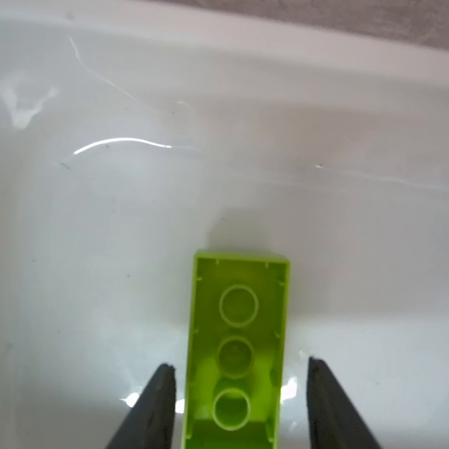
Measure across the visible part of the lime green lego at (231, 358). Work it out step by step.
True size ≈ 3.0 cm
Endpoints: (188, 355), (282, 362)
Size in the image = √((282 − 188)² + (362 − 355)²) = 94 px
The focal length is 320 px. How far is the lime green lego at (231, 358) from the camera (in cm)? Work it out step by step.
Distance from the camera = focal length × true size / size in the image = 320 × 3.0 / 94 = 10.2 cm
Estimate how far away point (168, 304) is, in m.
0.12
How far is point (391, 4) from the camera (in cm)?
11.7
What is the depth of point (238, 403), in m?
0.10
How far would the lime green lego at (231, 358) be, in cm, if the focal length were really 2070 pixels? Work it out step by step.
Distance from the camera = focal length × true size / size in the image = 2070 × 3.0 / 94 = 66.1 cm
